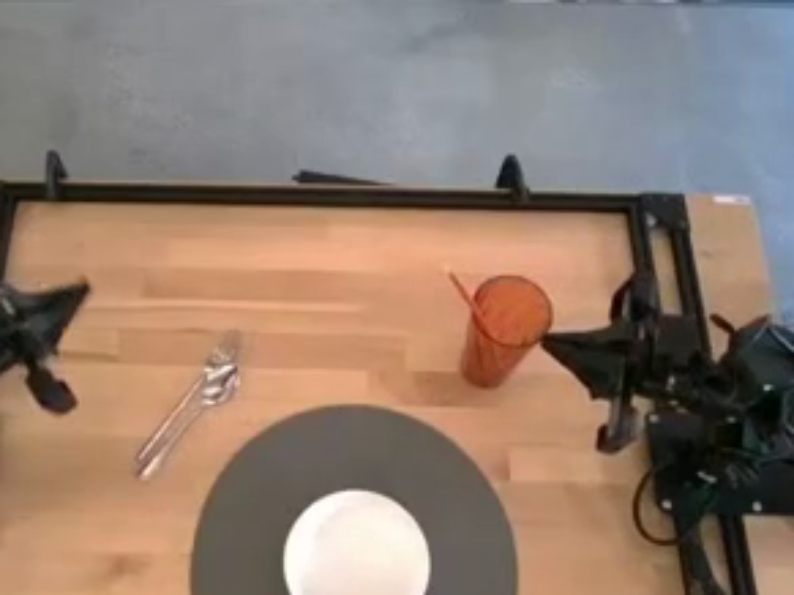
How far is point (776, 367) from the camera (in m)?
0.767
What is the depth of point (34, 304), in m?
0.867
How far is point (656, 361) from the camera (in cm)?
80.4
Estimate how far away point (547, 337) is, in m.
0.875
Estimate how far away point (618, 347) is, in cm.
87.4
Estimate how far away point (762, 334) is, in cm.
78.0
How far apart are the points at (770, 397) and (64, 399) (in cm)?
67.1
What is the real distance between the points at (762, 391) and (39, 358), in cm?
68.6
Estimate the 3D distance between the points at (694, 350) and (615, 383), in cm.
8.5
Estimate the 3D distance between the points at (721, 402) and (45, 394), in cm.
65.3
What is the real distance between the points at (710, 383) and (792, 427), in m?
0.082
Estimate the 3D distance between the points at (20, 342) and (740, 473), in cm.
76.5
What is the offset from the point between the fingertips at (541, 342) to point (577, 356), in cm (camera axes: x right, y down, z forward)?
3.1, 1.3, -1.7
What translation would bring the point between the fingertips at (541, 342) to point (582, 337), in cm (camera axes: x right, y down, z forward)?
3.9, -0.6, -0.8
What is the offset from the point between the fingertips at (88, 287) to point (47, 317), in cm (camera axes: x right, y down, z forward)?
-3.5, 3.1, -2.2
